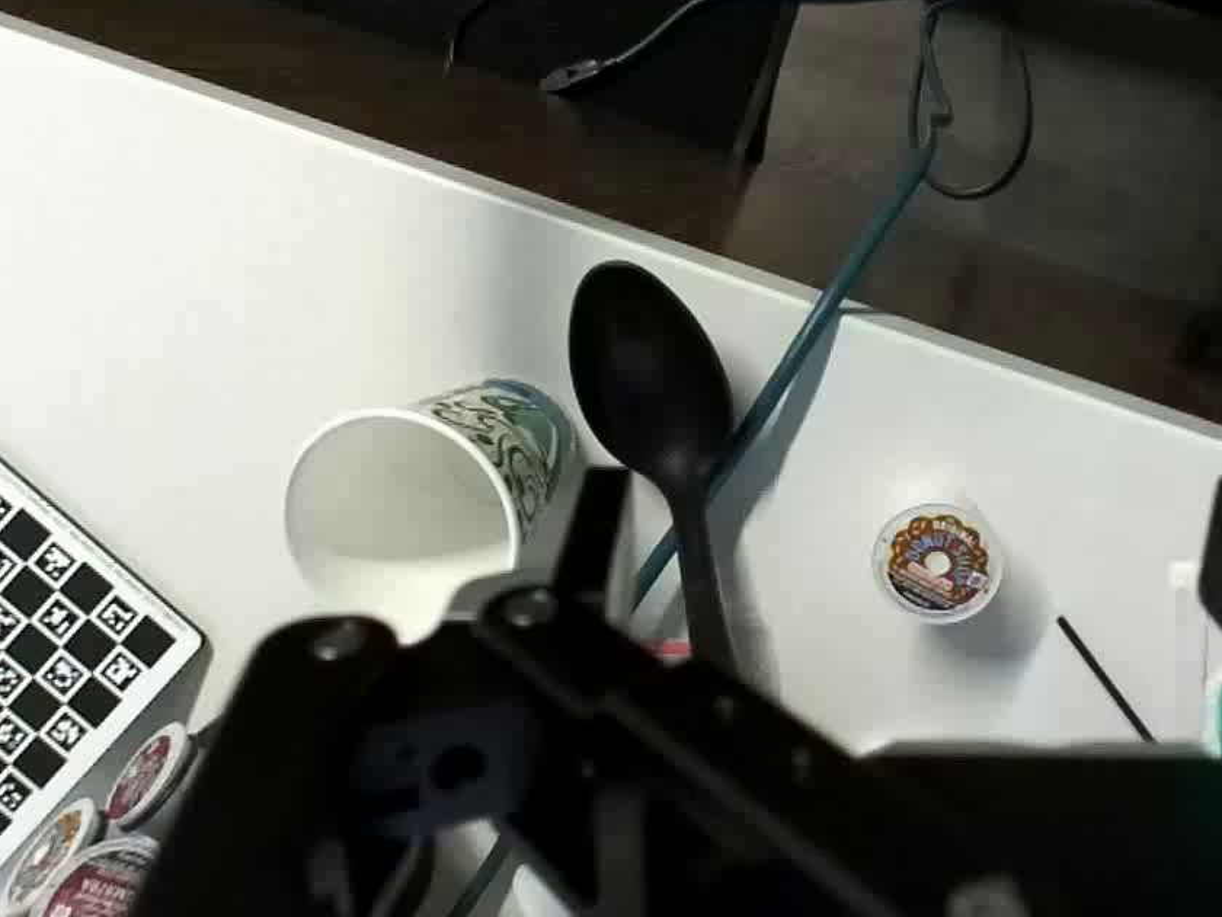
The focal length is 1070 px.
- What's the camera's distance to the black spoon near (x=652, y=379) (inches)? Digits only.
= 16.4
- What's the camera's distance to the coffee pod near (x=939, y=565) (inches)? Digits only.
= 16.4
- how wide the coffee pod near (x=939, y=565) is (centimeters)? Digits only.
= 4.5
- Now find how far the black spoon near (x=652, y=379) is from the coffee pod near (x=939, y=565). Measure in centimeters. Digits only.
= 13.4
